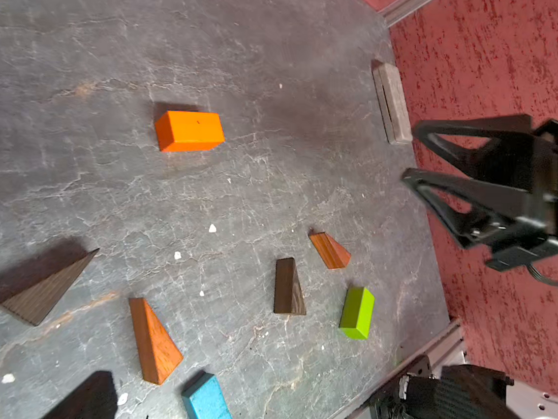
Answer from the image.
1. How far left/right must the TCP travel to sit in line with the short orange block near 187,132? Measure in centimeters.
left by 8.7 cm
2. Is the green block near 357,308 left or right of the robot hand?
right
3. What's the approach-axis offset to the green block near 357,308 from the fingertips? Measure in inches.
11.4 in
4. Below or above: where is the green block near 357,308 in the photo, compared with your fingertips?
above
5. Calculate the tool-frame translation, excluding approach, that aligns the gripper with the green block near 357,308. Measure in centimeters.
right by 11.4 cm, down by 25.6 cm
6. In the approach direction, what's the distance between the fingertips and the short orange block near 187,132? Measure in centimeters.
25.2 cm
